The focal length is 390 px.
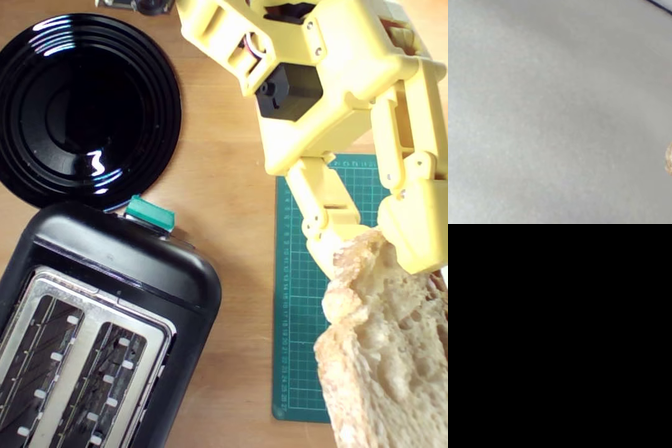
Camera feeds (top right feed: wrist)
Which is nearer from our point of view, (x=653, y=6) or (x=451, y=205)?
(x=451, y=205)

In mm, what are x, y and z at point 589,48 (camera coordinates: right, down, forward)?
(40, -88, 545)

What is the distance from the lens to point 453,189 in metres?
0.45

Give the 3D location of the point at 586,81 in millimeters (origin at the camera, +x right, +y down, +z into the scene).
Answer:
(34, -41, 527)

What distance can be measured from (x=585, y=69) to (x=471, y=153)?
0.597 ft

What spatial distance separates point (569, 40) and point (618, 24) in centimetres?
8.0

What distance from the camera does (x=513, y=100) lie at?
1.657ft

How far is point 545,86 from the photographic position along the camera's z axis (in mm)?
517

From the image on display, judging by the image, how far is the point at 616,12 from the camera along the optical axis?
574mm

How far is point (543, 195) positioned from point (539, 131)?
81 millimetres

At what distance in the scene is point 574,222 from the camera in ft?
1.50

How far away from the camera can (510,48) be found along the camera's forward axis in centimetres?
52.4

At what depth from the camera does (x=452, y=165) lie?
465 millimetres

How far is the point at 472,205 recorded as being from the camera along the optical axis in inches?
17.65

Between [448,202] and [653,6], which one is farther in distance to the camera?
[653,6]

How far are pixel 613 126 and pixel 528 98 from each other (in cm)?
11.4

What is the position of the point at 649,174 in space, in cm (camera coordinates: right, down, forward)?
(11.5, 8.1, 49.5)

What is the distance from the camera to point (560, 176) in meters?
0.48

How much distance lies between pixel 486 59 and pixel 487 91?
42mm

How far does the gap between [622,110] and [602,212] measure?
0.458 feet
